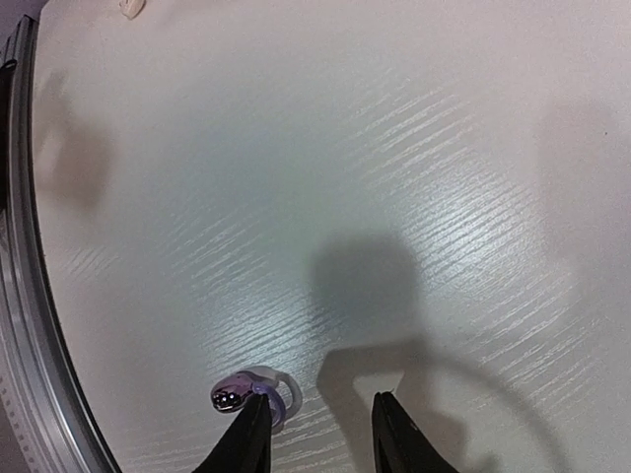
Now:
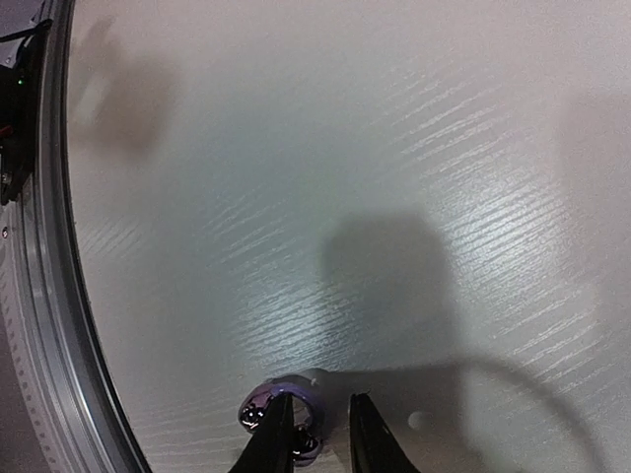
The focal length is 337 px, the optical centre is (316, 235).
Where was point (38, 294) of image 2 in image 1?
[17, 319]
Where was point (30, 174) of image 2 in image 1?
[3, 210]
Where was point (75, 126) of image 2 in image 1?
[39, 173]
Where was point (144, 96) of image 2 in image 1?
[92, 152]
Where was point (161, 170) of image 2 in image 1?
[107, 218]
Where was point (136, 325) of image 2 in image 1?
[96, 342]
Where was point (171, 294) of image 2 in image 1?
[119, 316]
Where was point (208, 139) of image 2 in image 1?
[139, 193]
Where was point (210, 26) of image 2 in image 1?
[140, 91]
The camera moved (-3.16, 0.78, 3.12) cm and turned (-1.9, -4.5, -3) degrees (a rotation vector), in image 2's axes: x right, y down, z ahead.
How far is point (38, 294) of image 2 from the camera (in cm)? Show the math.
In image 1: (17, 319)
Lens distortion: too large to triangulate
Estimated depth ≈ 17.6 cm
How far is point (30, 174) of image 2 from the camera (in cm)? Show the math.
In image 1: (3, 210)
Lens distortion: too large to triangulate
Estimated depth ≈ 19.7 cm
